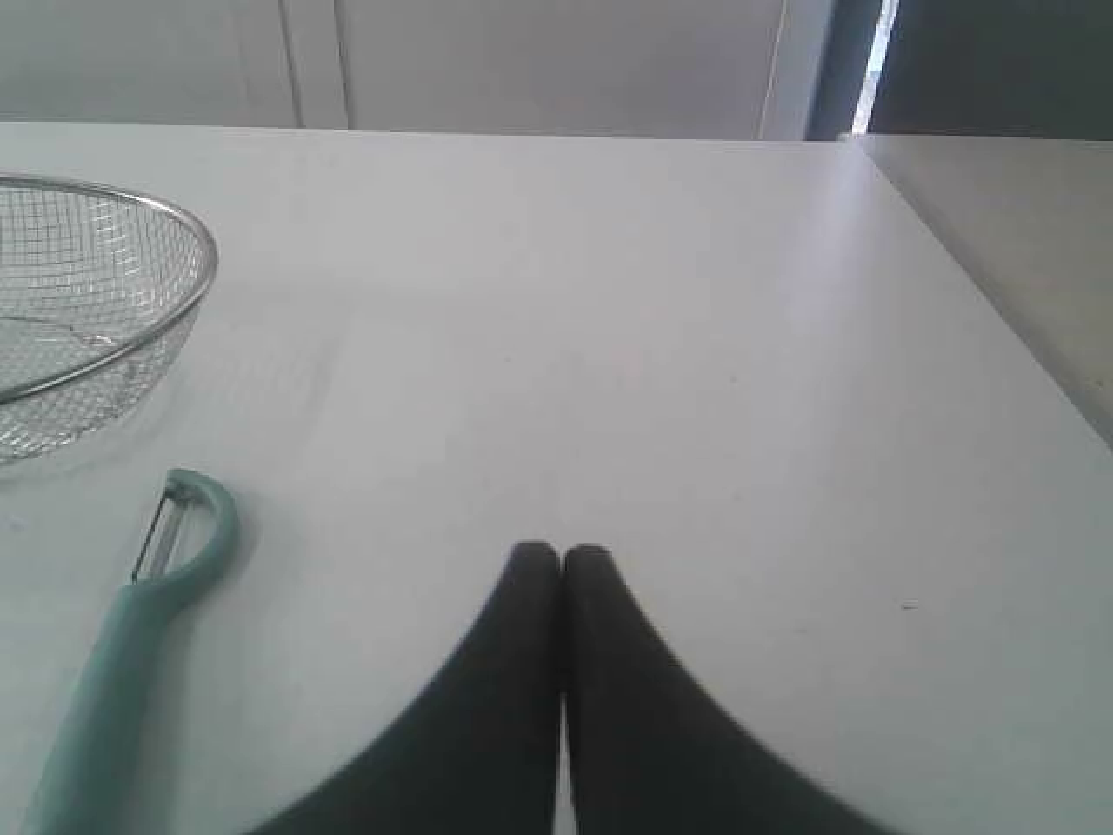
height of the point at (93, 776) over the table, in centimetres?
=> 1.8 cm
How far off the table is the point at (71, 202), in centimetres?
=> 5.6 cm
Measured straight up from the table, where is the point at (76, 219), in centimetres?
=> 4.8 cm
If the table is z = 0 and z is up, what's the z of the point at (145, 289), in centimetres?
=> 2.7 cm
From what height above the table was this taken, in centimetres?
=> 25.0 cm
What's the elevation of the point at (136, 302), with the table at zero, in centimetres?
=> 2.0 cm
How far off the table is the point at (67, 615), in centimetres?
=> 0.0 cm
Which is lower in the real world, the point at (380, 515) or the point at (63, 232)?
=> The point at (380, 515)
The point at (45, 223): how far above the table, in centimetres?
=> 4.3 cm
